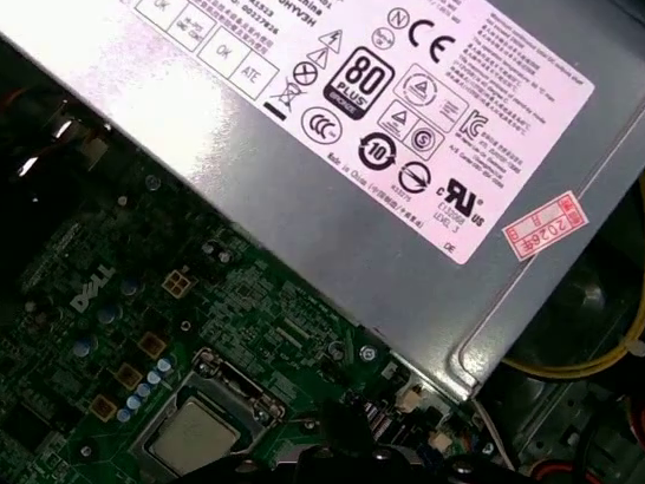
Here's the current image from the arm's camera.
> In this picture, how far from the camera is the power supply at column 386, row 103 (m)? No need to be exact. Leave out the unit.
0.09
> Does the surface at column 248, row 112 or the surface at column 122, row 220 sit farther from the camera?
surface at column 122, row 220
> which is nearer, the surface at column 299, row 117 or the surface at column 103, row 332
surface at column 299, row 117
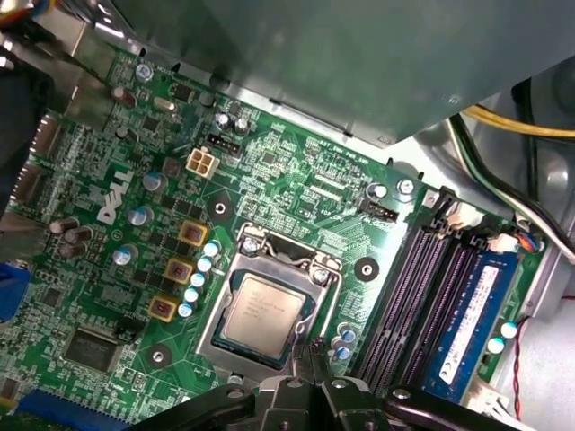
> In this picture, how far from the camera is the green motherboard at column 296, row 179 (m)? No need to be exact. Leave out the unit.
0.17
> Does the surface at column 454, row 101 or the cpu at column 261, row 311 sit farther from the camera?
cpu at column 261, row 311
> which is nearer, the surface at column 445, row 117 or the surface at column 83, row 336
surface at column 445, row 117
